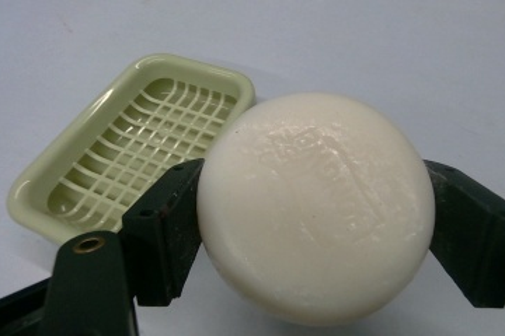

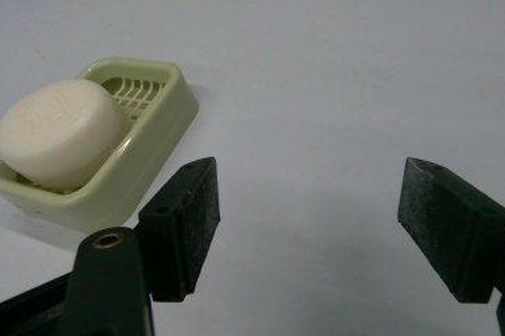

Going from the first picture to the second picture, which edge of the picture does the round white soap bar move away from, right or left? right
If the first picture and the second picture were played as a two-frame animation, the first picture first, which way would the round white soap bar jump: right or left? left
